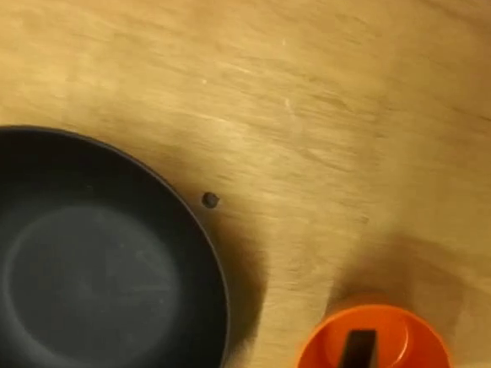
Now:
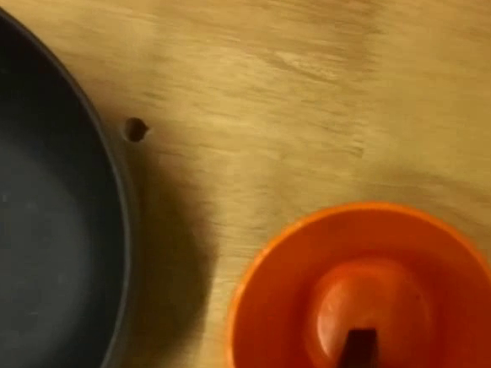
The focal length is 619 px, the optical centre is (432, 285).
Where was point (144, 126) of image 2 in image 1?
[216, 197]
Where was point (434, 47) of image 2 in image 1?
[420, 148]
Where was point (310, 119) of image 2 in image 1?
[332, 197]
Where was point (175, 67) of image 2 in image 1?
[238, 157]
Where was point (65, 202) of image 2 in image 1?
[164, 251]
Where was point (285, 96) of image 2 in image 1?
[315, 180]
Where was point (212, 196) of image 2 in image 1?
[263, 247]
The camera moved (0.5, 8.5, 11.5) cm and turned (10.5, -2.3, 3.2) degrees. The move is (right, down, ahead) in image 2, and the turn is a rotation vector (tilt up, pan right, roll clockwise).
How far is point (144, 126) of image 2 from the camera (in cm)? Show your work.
In image 1: (216, 197)
Lens distortion: small
Without the rotation = (216, 197) rotated by (-10.5, 2.3, -3.2) degrees = (244, 323)
Parallax in y = 323 - 126 = 197 px
Pixels from centre = 323 - 285 = 38 px
Depth = (focal length × move down - pixels from centre × move ahead) / parallax = (619 × 8.5 - 38 × 11.5) / 197 = (5261.5 - 437) / 197 = 4824.5 / 197 = 24.5 cm
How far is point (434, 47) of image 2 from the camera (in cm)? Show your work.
In image 1: (420, 148)
Lens distortion: small
Without the rotation = (420, 148) rotated by (-10.5, 2.3, -3.2) degrees = (441, 264)
Parallax in y = 264 - 47 = 217 px
Pixels from centre = 264 - 285 = -21 px
Depth = (focal length × move down - pixels from centre × move ahead) / parallax = (619 × 8.5 - (-21) × 11.5) / 217 = (5261.5 - (-241.5)) / 217 = 5503 / 217 = 25.4 cm
